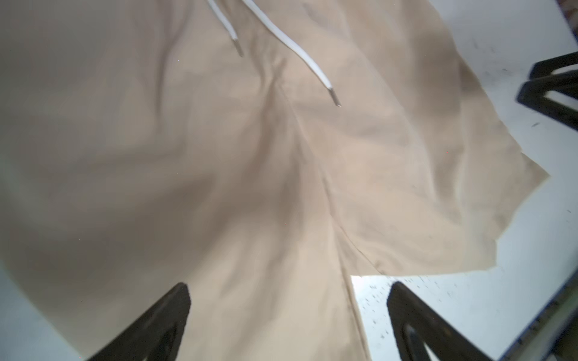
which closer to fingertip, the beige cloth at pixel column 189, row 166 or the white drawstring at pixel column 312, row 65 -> The beige cloth
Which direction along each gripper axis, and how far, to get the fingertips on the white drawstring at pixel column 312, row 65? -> 30 mm right, 89 mm up, 194 mm forward
